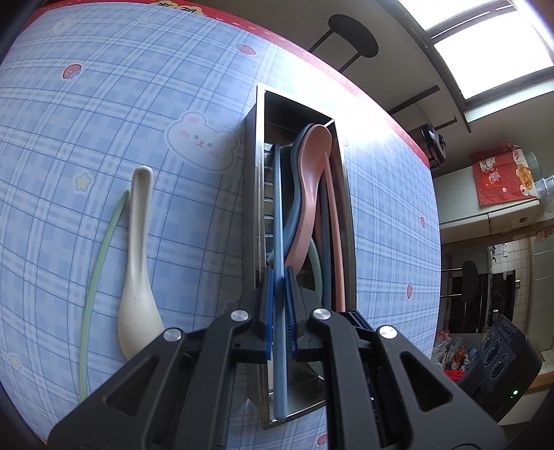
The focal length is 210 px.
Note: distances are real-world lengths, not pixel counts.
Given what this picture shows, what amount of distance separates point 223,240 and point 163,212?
5.2cm

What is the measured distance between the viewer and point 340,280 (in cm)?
17.3

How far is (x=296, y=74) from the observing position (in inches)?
10.08

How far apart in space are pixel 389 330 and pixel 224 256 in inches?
5.05

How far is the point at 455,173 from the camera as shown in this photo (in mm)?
1282

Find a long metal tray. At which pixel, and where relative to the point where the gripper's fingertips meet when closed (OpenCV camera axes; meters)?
(257, 193), offset (-0.013, -0.054, 0.011)

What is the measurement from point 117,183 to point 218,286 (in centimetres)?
11.2

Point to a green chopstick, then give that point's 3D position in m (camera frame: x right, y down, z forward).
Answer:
(97, 269), at (-0.126, 0.033, 0.108)

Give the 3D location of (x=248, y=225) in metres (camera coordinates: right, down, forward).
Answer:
(-0.020, 0.002, 0.153)

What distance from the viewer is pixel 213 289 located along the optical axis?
15.2 centimetres

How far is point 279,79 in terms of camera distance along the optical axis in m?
0.235

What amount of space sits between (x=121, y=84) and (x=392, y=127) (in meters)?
0.486

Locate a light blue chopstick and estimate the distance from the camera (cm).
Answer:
(277, 208), 14.9 cm

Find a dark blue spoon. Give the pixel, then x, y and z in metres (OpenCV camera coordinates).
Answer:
[294,214], at (0.014, -0.007, 0.177)

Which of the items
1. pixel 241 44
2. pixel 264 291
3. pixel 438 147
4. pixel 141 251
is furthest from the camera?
pixel 438 147

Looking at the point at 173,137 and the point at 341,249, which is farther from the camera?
the point at 341,249

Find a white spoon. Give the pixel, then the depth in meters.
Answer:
[138, 260], 0.121 meters

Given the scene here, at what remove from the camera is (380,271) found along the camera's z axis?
261mm

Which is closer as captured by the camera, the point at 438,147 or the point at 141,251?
the point at 141,251

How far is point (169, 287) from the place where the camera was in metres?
0.135

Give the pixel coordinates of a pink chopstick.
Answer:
(333, 225)

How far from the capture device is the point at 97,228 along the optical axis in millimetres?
113

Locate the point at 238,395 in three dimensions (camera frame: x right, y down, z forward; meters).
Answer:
(-0.034, 0.151, 0.139)
